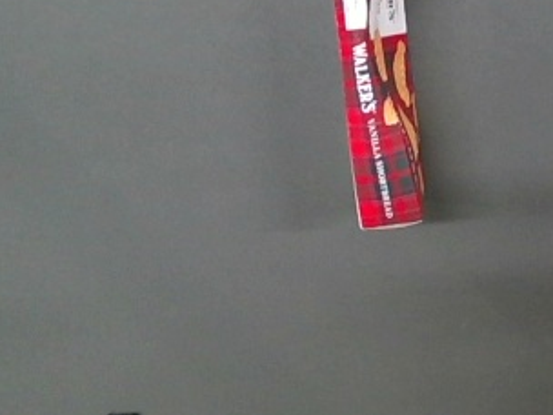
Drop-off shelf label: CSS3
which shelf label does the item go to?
It goes to the shelf labelled CSS3.
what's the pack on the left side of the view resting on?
It's on the right, on a grey surface.
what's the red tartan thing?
It's a box of Walker's vanilla shortbread.
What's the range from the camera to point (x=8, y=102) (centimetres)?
Around 59.3cm.
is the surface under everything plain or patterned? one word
Plain
